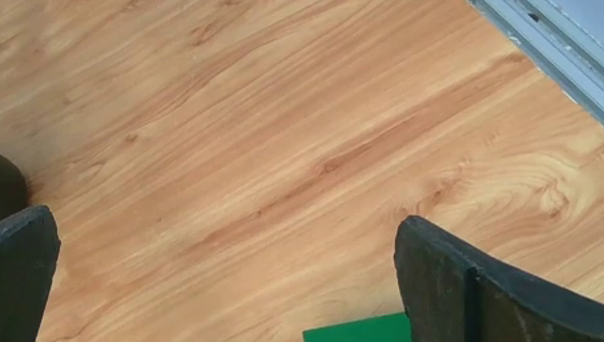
Can you tell me which is farther away, the spot at pixel (530, 135) or the spot at pixel (460, 249)? -> The spot at pixel (530, 135)
Give me the depth of the spot at pixel (506, 13). Answer in m. -> About 0.401 metres
Estimate the distance between the camera and the spot at pixel (345, 309). Answer in m. -> About 0.339 metres
Guess how far the spot at pixel (562, 330) is from the lens. Answer in m. -> About 0.074 metres
what depth is the spot at pixel (466, 262) at
Answer in m. -> About 0.105 metres
Determine whether the spot at pixel (379, 81) is positioned at a distance of less than 0.3 metres from the camera. -> No
